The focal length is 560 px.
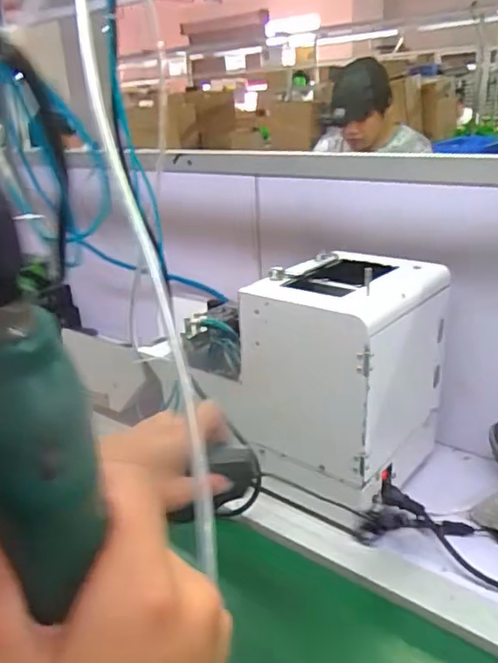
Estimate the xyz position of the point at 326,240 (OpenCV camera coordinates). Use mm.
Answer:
(122, -144, 885)

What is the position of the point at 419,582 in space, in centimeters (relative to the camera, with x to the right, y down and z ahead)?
(18.2, 26.7, 59.7)

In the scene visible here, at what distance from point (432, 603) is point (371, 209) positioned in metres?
0.512

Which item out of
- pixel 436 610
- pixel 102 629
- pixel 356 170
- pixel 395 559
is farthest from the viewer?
pixel 356 170

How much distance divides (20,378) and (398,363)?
547 millimetres

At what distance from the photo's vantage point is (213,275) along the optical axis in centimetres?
105.1

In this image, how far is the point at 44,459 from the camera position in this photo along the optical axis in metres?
0.159

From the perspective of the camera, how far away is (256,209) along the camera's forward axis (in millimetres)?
932

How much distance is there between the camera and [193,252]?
1056 mm

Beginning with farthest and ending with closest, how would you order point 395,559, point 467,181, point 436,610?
point 467,181 → point 395,559 → point 436,610

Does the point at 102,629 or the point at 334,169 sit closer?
the point at 102,629

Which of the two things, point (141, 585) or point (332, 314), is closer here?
point (141, 585)

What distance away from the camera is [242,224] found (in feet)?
3.161

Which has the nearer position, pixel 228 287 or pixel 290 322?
pixel 290 322

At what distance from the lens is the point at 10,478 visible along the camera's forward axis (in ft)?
0.536

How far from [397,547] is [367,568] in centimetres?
5.1

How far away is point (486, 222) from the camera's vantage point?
712 mm

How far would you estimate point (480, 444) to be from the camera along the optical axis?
31.31 inches

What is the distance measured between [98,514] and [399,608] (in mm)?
488

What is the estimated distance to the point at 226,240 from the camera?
1.001m

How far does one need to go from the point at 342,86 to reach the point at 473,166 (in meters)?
1.427

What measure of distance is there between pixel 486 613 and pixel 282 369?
321 millimetres

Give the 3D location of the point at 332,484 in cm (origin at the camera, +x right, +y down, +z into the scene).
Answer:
(9.7, 17.7, 65.0)
